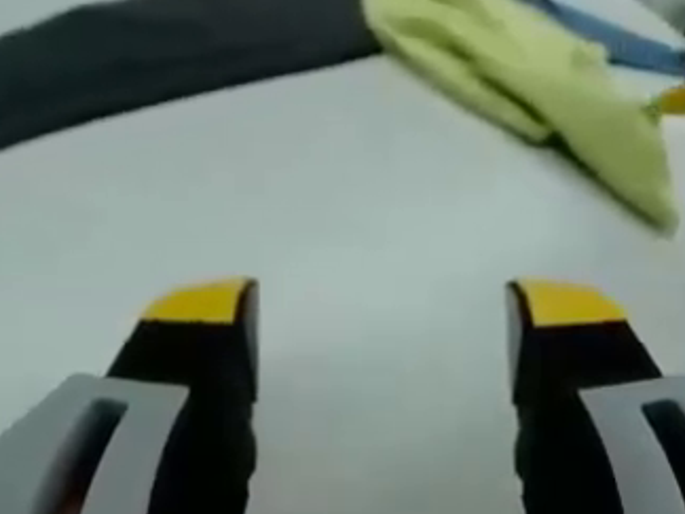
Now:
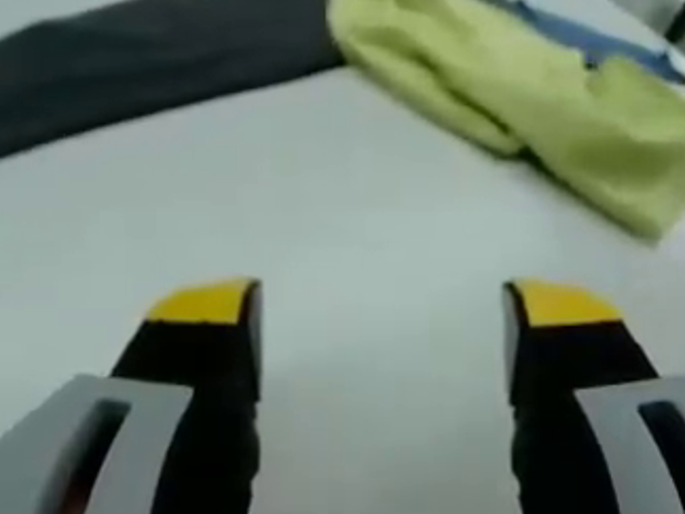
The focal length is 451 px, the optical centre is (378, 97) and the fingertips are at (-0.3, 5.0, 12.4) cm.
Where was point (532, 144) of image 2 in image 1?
[563, 132]
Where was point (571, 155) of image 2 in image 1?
[598, 144]
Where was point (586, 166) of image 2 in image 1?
[611, 155]
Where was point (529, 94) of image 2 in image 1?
[559, 85]
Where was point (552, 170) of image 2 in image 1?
[580, 157]
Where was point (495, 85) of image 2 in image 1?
[527, 75]
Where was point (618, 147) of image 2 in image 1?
[640, 138]
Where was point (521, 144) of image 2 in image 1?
[551, 132]
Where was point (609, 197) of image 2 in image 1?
[631, 187]
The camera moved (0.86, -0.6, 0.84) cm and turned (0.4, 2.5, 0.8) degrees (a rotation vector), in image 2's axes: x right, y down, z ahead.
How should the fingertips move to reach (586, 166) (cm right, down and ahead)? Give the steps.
In image 1: (611, 155)
Lens distortion: large, but it mostly cancels out here
With the camera's turn undone = (611, 155) rotated by (-0.4, -2.5, -0.8) degrees = (588, 154)
Parallax in y = 154 - 166 = -12 px
Pixels from centre = 154 - 97 = 57 px
Depth = (focal length * move down - pixels from centre * move ahead) / parallax = (451 * (-0.6) - 57 * 0.84) / (-12) = (-270.6 - 47.88) / (-12) = -318.48 / (-12) = 26.5 cm
Right of the camera: about 13.3 cm
Down from the camera: about 4.4 cm
From the fingertips = (right, down, depth) - fingertips = (13.3, 4.4, 26.5) - (-0.3, 5.0, 12.4) = (13.6, -0.6, 14.1) cm
Between the fingers? no
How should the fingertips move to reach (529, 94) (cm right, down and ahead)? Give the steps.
In image 1: (559, 85)
Lens distortion: small
With the camera's turn undone = (559, 85) rotated by (-0.4, -2.5, -0.8) degrees = (536, 86)
Parallax in y = 86 - 94 = -8 px, too small to triangulate
Estimated depth: about 29.5 cm
Right of the camera: about 10.3 cm
Down from the camera: about -0.2 cm
From the fingertips = (right, down, depth) - fingertips = (10.3, -0.2, 29.5) - (-0.3, 5.0, 12.4) = (10.6, -5.2, 17.1) cm
Between the fingers? no
